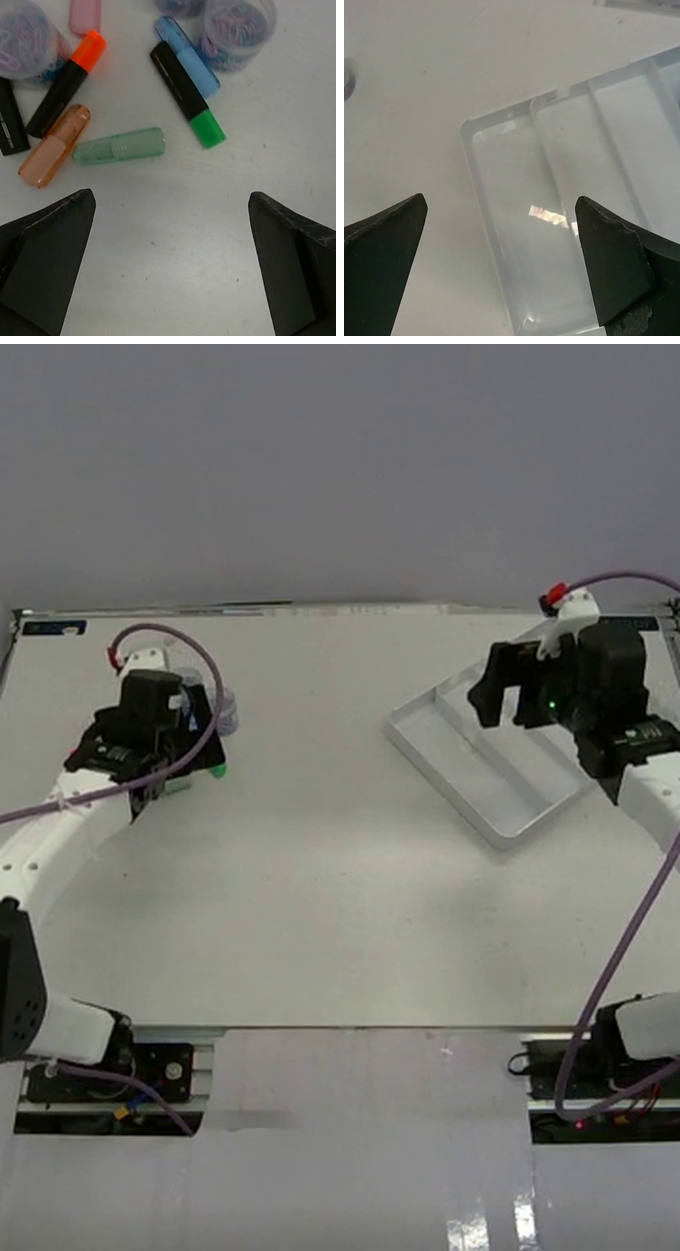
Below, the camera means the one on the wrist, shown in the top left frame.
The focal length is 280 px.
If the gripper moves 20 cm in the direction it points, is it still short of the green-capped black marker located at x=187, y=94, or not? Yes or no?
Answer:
no
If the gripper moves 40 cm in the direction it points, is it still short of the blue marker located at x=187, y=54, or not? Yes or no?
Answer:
no
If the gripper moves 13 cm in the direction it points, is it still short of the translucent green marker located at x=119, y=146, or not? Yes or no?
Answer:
no
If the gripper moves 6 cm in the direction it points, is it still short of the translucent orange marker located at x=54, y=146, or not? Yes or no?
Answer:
yes
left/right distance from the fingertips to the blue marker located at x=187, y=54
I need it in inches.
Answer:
0.4 in to the right
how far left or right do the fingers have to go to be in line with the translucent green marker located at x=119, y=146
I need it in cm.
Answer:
5.0 cm to the left
